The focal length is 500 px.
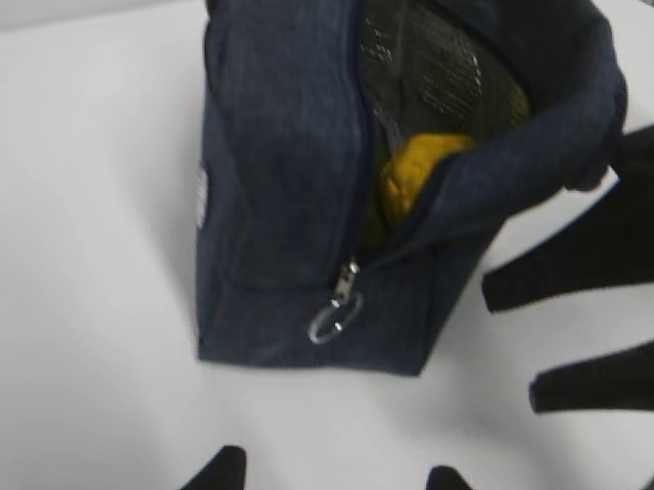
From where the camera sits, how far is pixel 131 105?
35.6 centimetres

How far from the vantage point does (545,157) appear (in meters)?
0.14

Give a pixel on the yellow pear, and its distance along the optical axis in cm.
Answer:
[416, 168], 20.9 cm

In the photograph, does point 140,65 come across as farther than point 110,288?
Yes

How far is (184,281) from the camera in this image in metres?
0.28

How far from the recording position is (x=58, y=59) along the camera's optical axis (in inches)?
14.86

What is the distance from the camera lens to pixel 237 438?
0.24 m

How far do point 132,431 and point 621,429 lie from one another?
239 mm

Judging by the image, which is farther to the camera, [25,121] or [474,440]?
[25,121]

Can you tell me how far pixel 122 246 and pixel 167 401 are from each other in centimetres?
9.6

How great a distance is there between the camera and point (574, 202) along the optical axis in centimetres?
34.0

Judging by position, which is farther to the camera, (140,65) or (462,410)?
(140,65)

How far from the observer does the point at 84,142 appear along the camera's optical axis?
0.33 metres

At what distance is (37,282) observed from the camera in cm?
27.3

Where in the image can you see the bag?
(277, 184)

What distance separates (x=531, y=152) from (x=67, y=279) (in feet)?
0.81

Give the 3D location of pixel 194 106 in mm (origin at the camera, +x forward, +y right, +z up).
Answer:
(360, -94, 87)

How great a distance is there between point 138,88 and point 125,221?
119 millimetres

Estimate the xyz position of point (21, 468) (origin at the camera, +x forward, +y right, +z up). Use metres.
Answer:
(0.222, -0.134, -0.105)
